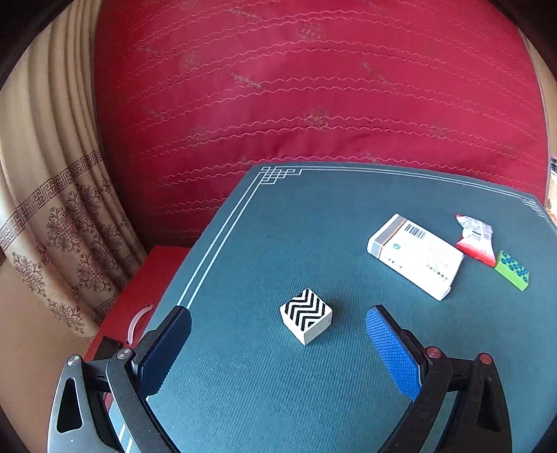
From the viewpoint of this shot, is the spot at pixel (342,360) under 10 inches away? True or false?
true
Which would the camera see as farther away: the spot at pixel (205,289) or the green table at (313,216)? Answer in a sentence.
Depth comparison of the spot at pixel (205,289) and the green table at (313,216): the farther is the green table at (313,216).
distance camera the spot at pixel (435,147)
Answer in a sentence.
From the viewpoint of this photo, the spot at pixel (435,147) is 39.3 centimeters away.
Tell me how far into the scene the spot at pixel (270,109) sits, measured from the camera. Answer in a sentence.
In camera coordinates, the spot at pixel (270,109) has a depth of 43.6 centimeters.
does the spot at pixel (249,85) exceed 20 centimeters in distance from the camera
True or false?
true
